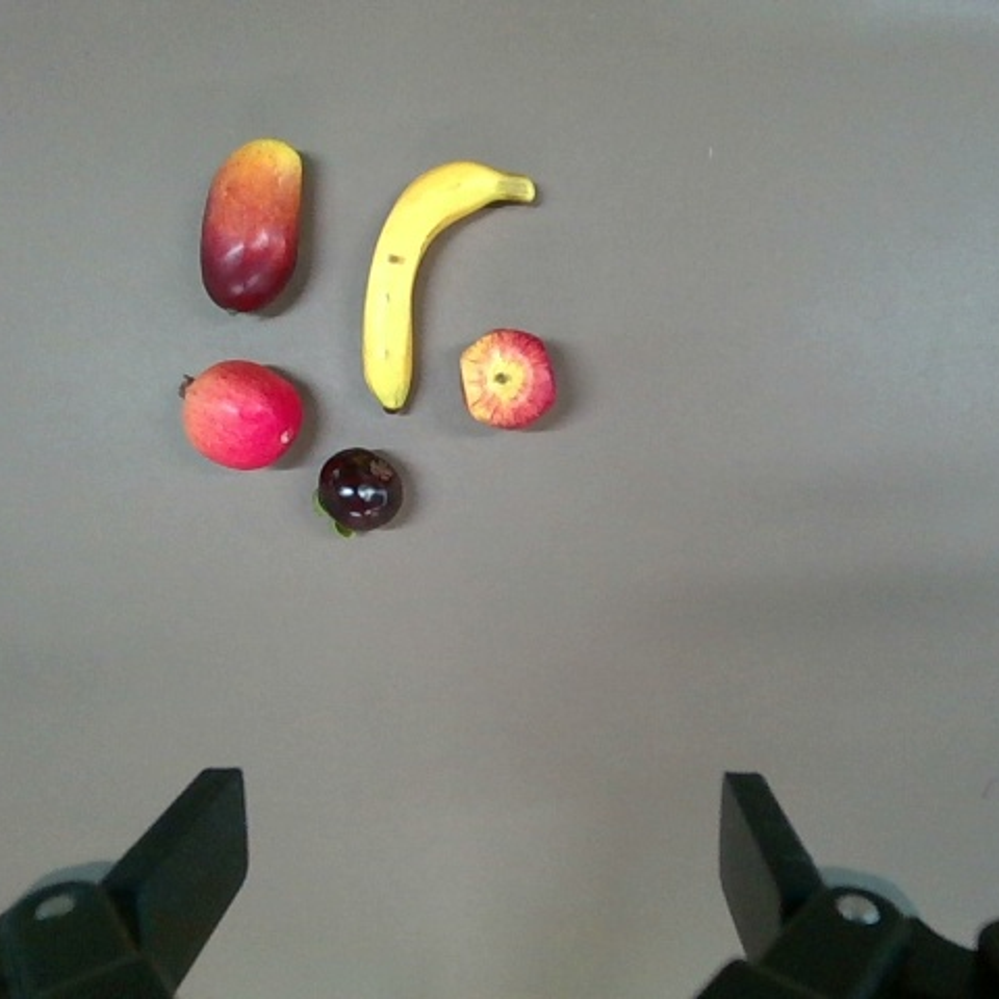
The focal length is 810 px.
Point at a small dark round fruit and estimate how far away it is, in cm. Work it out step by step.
Pixel: (356, 494)
Edge pixels: (332, 459), (388, 521)
Size in the image = √((388 - 332)² + (521 - 459)²) = 84 px
Actual size ≈ 5.9 cm
Depth = focal length · actual size / size in the image = 810 · 5.9 / 84 = 56.9 cm
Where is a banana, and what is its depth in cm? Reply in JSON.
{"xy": [458, 188], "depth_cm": 55.9}
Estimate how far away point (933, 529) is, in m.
0.602
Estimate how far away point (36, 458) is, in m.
0.627
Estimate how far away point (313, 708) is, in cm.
63.9
